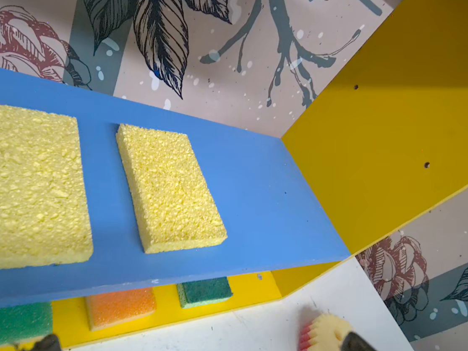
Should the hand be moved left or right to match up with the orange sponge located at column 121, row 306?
Left
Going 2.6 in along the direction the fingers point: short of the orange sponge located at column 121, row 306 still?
Yes
